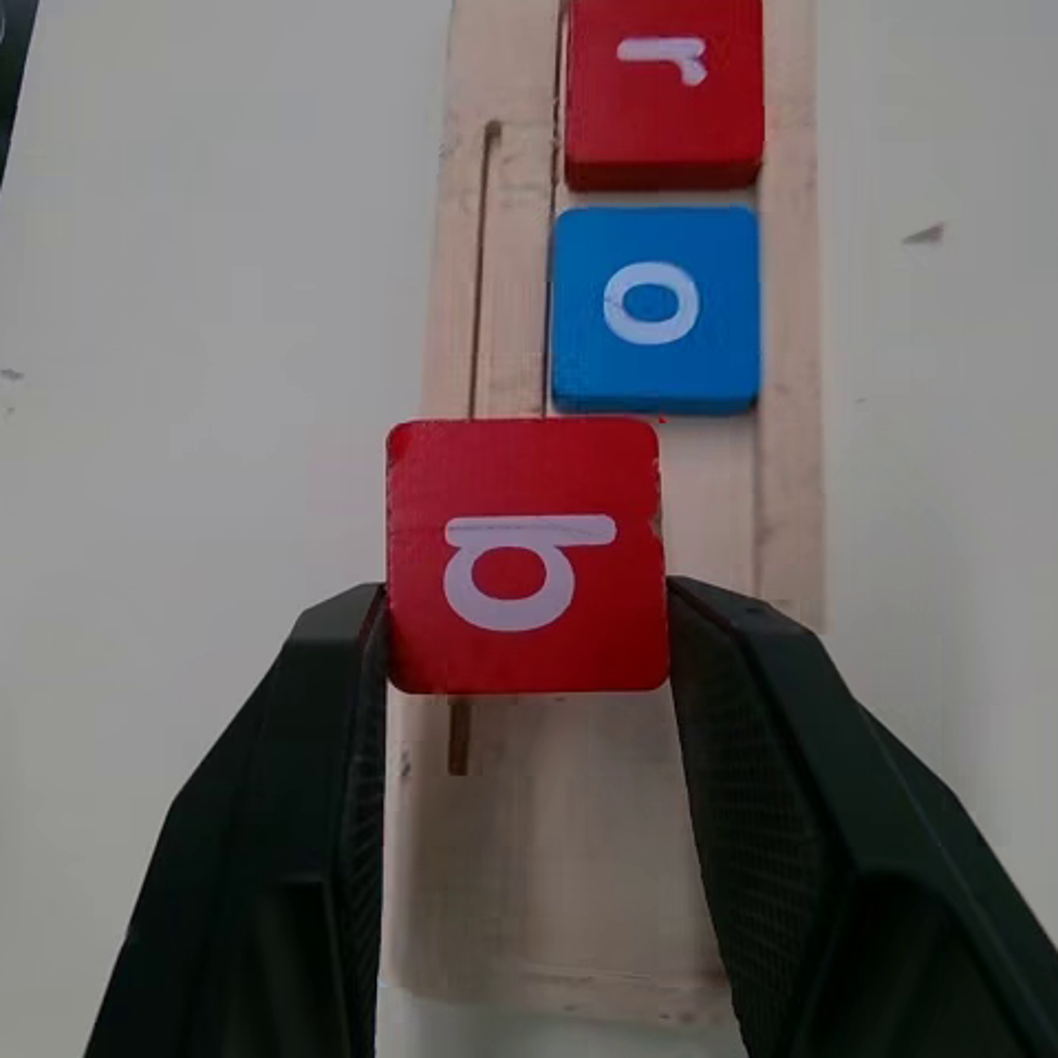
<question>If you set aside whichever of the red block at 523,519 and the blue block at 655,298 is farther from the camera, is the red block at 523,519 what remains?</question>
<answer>Yes</answer>
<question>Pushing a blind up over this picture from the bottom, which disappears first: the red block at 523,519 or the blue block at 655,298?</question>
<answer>The red block</answer>
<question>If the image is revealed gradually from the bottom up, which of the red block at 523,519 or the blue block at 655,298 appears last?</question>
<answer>The blue block</answer>
